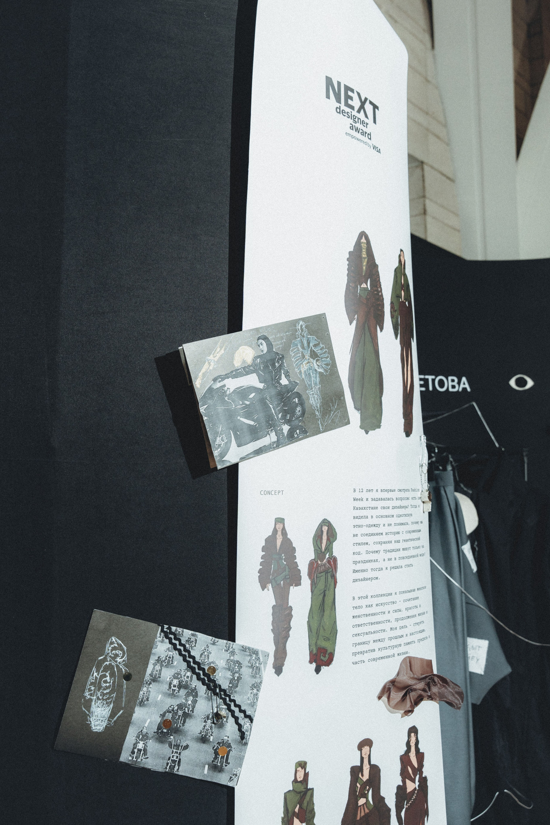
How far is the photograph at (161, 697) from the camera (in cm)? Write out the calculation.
Edge pixels: (72, 684), (252, 725)
Physical size: about 29.3 cm
Apparent size = sqrt((252 - 72)^2 + (725 - 684)^2) = 185 px
Focal length: about 730 px
Depth = focal length * physical size / apparent size = 730 * 29.3 / 185 = 115.6 cm
